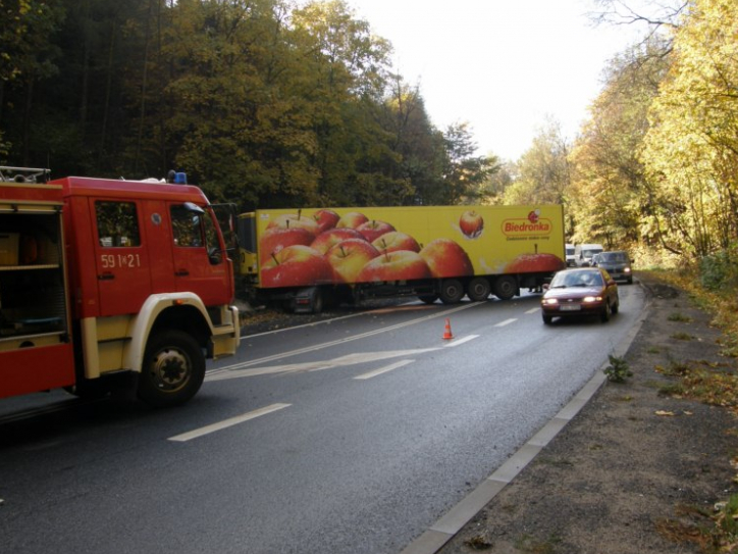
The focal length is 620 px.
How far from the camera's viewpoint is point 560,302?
53.1 ft

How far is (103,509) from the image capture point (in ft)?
15.7

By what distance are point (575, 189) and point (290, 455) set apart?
59.7 m

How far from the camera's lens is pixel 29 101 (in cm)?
1853

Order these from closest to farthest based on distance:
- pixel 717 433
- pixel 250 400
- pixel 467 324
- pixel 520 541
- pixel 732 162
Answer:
pixel 520 541
pixel 717 433
pixel 250 400
pixel 467 324
pixel 732 162

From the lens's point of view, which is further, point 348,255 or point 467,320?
point 348,255

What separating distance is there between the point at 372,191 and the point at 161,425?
32906mm

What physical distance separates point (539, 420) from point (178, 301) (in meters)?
4.71

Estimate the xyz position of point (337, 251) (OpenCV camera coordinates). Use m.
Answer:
(-1.18, -0.97, 23.56)

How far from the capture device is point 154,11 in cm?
2354

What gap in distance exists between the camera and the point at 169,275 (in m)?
8.26

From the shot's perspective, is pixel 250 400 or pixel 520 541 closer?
pixel 520 541

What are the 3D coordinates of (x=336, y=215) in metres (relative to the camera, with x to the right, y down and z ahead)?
(-1.23, -2.34, 23.70)

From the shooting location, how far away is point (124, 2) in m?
23.3

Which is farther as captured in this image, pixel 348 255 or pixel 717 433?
pixel 348 255

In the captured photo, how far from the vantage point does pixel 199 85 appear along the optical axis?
22462mm

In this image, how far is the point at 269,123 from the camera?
80.6ft

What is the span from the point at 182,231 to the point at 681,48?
16012 mm

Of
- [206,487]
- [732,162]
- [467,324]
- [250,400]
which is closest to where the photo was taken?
[206,487]

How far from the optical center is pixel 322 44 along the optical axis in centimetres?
3485

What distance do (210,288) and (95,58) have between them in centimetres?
1866

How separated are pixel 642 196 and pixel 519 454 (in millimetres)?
41288

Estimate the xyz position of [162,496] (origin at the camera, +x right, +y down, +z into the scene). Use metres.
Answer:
(-1.67, 1.77, 5.02)
